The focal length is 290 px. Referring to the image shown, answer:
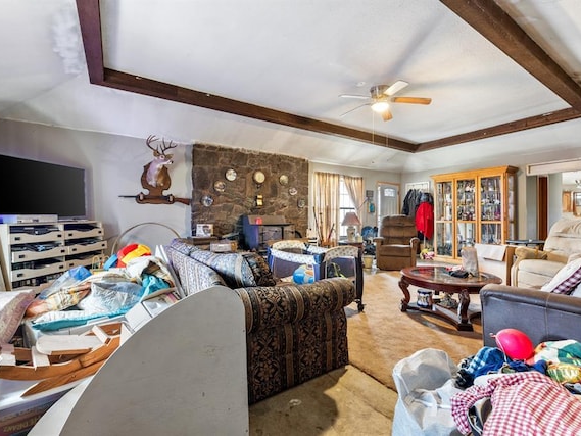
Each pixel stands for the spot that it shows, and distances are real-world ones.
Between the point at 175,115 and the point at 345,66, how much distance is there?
8.12 feet

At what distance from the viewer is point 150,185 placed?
4.49 m

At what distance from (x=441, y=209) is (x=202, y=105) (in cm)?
559

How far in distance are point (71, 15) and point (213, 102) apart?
1.81 m

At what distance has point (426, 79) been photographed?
3.17 metres

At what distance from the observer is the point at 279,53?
270 cm

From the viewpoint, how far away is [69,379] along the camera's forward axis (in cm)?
122

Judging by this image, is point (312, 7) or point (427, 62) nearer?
point (312, 7)

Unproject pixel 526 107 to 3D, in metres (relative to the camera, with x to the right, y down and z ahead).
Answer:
(3.35, -1.56, 4.07)

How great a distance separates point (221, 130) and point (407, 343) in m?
3.88

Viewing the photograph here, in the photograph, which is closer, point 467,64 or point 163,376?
point 163,376

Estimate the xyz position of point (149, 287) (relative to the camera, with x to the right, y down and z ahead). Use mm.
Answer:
(-1066, 527, 2249)

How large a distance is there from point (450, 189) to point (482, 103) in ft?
9.58

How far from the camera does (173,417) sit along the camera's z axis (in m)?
1.09

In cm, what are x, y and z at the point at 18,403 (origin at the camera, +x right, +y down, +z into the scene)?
(-97, 67, 107)

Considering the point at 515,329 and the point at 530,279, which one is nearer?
the point at 515,329

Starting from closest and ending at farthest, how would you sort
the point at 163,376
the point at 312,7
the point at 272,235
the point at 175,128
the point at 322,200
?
the point at 163,376
the point at 312,7
the point at 175,128
the point at 272,235
the point at 322,200

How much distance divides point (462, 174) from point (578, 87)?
299 centimetres

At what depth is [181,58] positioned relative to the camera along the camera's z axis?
9.27ft

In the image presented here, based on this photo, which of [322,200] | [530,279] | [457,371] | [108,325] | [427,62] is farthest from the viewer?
[322,200]

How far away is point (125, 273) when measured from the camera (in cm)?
249

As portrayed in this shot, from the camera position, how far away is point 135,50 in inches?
106

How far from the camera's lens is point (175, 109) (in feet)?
13.1
